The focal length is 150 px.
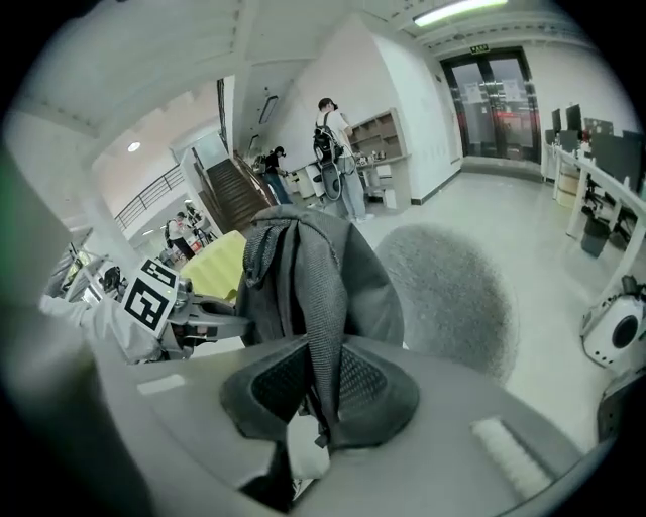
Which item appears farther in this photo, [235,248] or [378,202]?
[378,202]

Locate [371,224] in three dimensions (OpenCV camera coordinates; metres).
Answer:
(0.651, -0.446, 1.935)

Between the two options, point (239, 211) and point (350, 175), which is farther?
point (239, 211)

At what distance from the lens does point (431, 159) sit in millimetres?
1737

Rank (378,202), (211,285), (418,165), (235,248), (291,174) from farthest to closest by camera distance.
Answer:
(291,174), (378,202), (418,165), (235,248), (211,285)

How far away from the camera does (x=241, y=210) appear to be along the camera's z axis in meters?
3.758

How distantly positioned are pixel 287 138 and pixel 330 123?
2.644 m

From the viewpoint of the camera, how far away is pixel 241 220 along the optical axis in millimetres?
3583

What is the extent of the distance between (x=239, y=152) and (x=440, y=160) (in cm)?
567.7

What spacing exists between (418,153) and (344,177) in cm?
105.8

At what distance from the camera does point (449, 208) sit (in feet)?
5.160

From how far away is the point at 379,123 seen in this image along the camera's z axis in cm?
150.7

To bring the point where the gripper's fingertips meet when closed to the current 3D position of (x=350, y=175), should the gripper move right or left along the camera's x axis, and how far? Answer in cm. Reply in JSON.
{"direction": "right", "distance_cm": 34.6}

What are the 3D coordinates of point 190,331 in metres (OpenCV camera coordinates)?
(-0.196, 0.109, 0.170)

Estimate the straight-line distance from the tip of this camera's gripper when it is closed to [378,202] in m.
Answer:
2.762

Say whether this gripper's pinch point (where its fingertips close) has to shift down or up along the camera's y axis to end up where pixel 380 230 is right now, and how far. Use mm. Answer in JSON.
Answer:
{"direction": "up", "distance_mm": 385}

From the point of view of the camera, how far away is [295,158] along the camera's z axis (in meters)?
3.529

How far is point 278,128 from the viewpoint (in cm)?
322.8

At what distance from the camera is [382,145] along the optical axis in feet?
5.583

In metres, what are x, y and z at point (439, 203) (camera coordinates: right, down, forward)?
(1.630, -0.767, 1.751)

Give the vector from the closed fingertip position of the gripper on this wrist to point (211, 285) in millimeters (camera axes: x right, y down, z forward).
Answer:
(-781, 138, 823)

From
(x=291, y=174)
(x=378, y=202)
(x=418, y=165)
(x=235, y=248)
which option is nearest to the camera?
(x=235, y=248)

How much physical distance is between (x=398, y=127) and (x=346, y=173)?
875 millimetres

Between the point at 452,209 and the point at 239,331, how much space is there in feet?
7.637

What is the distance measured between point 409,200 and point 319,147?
4.616ft

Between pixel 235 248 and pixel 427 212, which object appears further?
pixel 427 212

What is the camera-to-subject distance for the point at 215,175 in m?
4.665
